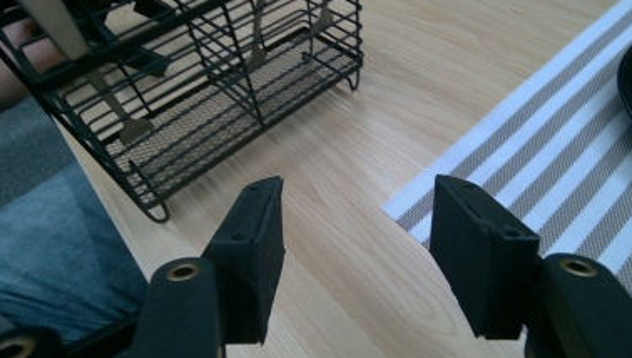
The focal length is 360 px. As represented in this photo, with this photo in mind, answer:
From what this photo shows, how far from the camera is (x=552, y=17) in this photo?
0.35 meters

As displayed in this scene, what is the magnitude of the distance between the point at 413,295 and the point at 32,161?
141.2 cm

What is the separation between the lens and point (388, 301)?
0.21 meters

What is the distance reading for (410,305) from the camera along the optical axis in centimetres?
20.8

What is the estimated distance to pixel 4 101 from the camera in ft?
1.18

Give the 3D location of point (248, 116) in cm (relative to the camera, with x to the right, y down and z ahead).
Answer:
(-5.7, -5.3, 31.3)

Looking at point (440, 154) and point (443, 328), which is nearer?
point (443, 328)

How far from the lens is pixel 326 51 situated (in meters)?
0.35

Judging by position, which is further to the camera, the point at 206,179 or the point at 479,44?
the point at 479,44

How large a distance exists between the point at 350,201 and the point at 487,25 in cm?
24.3

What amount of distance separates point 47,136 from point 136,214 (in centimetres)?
129.3

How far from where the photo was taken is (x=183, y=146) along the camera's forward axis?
299 mm

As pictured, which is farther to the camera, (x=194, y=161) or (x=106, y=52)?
(x=194, y=161)

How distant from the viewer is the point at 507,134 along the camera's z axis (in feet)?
0.89

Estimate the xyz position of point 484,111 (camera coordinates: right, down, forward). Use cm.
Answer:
(13.6, -5.5, 28.9)

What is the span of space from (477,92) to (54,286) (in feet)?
1.30

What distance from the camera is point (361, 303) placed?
8.37 inches

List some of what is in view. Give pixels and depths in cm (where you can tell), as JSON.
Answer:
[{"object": "wire basket", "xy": [208, 86]}, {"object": "striped mat", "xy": [560, 161], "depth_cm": 25.1}]
